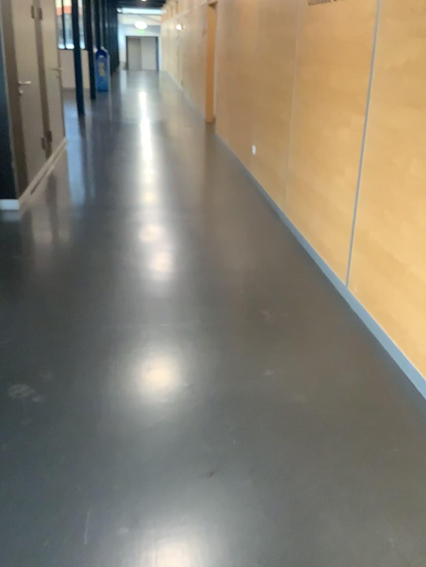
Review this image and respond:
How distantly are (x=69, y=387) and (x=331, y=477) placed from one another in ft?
3.83

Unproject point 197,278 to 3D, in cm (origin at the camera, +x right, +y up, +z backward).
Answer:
(-10, 3, -376)

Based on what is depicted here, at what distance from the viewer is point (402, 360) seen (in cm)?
273

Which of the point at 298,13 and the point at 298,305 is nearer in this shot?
the point at 298,305

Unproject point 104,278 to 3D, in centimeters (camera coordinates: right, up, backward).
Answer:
(-68, 3, -370)

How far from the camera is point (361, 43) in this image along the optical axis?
307 cm

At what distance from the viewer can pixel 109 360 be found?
2.79 meters

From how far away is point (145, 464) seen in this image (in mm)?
2132

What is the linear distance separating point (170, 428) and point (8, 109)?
3323 mm

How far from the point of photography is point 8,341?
2.93 m

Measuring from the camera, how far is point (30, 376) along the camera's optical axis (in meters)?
2.64

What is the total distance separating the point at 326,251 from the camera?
391 centimetres

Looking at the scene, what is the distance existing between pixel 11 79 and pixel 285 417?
12.0ft

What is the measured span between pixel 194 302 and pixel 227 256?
0.82m

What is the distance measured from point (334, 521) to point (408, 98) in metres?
1.78

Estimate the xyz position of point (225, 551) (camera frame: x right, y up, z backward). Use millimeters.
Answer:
(36, -794, -1782)

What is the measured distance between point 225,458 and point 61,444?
0.61 meters

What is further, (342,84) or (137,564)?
(342,84)

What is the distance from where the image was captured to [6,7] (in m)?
4.45

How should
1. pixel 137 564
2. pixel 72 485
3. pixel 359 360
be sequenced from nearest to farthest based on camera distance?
pixel 137 564, pixel 72 485, pixel 359 360

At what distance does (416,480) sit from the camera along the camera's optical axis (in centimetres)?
208

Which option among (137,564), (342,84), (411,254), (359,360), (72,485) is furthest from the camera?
(342,84)
